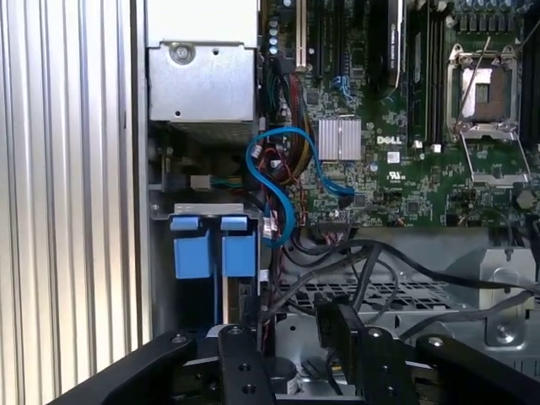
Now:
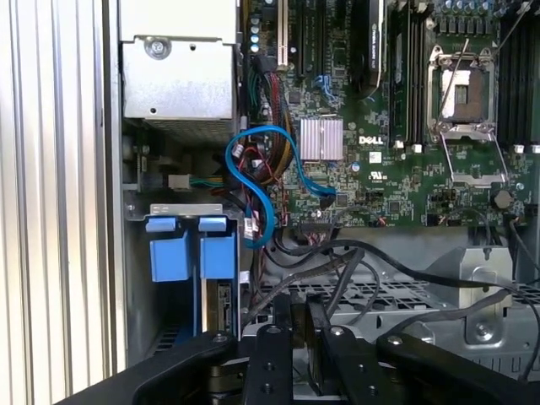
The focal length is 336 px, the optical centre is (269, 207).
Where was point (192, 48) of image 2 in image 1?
[215, 53]
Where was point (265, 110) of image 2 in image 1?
[283, 111]
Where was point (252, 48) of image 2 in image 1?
[271, 50]
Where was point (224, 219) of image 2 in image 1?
[244, 219]
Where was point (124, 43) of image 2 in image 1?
[150, 49]
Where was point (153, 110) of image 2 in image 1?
[177, 113]
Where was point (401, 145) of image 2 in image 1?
[419, 145]
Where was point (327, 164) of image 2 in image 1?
[345, 164]
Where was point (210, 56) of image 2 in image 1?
[232, 60]
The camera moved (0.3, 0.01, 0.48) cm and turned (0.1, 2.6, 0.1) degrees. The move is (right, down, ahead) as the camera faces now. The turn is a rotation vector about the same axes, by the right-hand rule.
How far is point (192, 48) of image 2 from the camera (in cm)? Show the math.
Match in image 1: (215, 53)
Lens distortion: small
Without the rotation = (215, 53) rotated by (-0.1, -2.6, -0.1) degrees = (199, 53)
Parallax in x = 199 - 192 = 7 px, too small to triangulate
Depth by eye ≈ 19.1 cm
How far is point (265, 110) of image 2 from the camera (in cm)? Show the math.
Match in image 1: (283, 111)
Lens distortion: small
Without the rotation = (283, 111) rotated by (-0.1, -2.6, -0.1) degrees = (268, 112)
Parallax in x = 268 - 265 = 3 px, too small to triangulate
Depth by eye ≈ 32.7 cm
